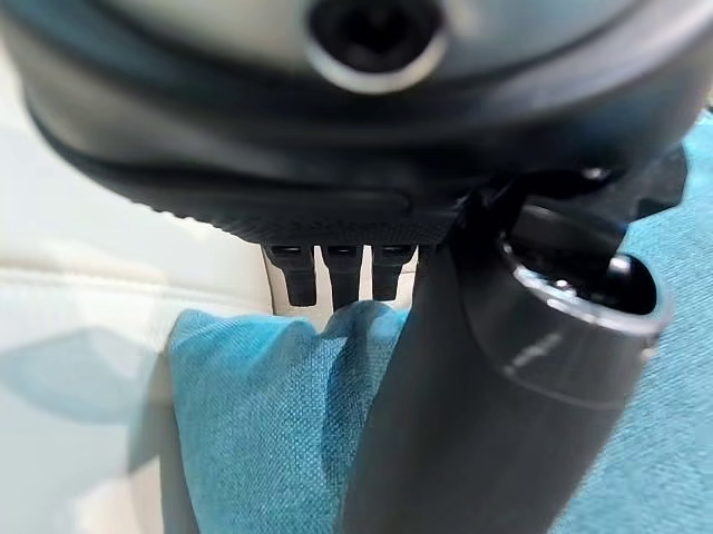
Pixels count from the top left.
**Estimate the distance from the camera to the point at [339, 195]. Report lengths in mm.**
about 63 mm

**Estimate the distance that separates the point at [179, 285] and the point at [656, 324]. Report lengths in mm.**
about 223 mm

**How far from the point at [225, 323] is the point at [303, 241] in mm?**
about 114 mm

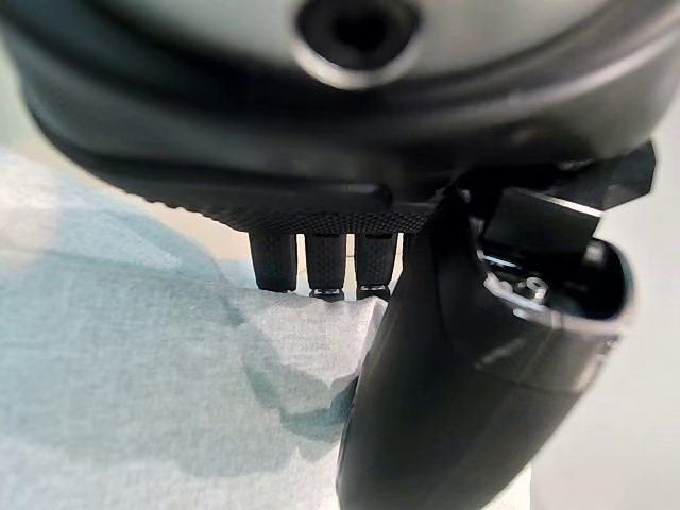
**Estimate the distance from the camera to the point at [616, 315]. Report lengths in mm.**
about 57 mm

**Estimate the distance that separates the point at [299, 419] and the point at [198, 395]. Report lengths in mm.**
about 35 mm

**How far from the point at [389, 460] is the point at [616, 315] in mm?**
about 61 mm

